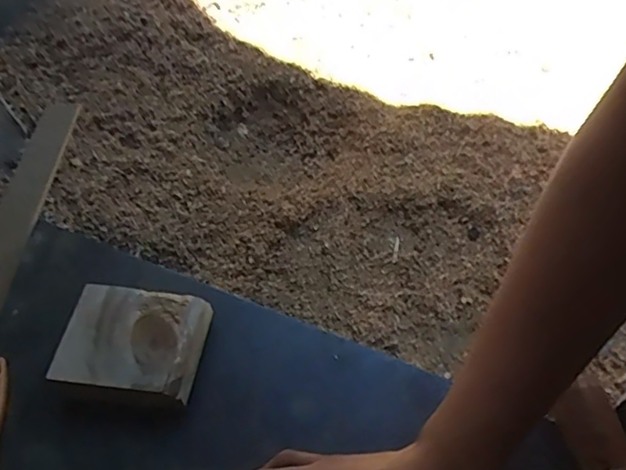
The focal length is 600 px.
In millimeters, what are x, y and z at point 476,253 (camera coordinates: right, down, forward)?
(377, 42, 1372)

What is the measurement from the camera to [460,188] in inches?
57.34

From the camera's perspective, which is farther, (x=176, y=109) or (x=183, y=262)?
(x=176, y=109)

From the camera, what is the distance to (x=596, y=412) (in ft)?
1.33

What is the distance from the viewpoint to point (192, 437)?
45.5cm

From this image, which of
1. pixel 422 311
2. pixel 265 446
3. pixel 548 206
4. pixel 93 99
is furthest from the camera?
pixel 93 99

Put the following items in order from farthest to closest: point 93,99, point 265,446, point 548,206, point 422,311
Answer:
point 93,99, point 422,311, point 265,446, point 548,206

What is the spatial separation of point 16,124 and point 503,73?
4.386ft

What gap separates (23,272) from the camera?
57.9 centimetres

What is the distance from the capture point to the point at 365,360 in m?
0.47

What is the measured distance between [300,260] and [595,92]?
1.04 meters

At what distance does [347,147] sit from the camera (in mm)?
1687

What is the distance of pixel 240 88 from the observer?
1774 mm

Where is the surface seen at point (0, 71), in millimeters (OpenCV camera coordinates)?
(-906, -473, 1730)

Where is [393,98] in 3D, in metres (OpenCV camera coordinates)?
(0.232, -0.396, 1.730)

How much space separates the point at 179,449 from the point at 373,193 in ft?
3.53

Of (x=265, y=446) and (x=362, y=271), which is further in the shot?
(x=362, y=271)

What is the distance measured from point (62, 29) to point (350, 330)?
4.566ft

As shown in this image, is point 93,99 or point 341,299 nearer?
point 341,299

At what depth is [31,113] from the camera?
1.60 m

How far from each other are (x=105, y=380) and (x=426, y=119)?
4.360 feet

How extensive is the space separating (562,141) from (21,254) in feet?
4.53

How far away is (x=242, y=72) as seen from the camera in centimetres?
178.5
